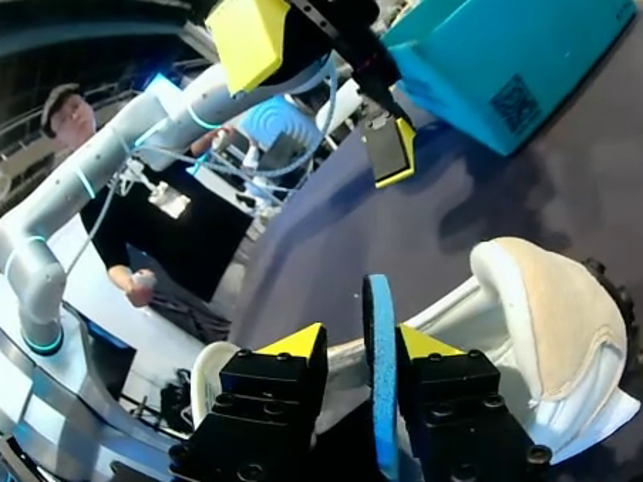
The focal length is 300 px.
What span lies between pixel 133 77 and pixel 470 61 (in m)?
7.681

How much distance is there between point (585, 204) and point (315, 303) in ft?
1.136

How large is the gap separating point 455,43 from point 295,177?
2.666 meters

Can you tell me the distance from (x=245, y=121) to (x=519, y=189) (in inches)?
128.26

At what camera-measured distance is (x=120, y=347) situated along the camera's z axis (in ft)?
7.267

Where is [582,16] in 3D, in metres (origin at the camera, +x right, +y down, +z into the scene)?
(0.251, -0.220, 0.142)

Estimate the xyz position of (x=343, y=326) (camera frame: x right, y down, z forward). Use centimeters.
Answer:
(2.3, 9.6, 32.8)

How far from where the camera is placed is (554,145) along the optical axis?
19.6cm

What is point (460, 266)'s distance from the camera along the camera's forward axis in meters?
0.232

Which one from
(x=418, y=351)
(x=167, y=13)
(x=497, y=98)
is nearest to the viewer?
(x=418, y=351)

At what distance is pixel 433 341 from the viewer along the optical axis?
0.322ft

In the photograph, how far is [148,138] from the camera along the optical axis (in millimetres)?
469

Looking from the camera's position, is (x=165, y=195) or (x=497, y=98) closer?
(x=497, y=98)

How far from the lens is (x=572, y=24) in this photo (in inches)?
5.96

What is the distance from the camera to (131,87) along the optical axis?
528.6 cm

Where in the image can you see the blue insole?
[379, 302]

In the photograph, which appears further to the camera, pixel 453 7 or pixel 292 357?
pixel 453 7

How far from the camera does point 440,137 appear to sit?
37.7 centimetres
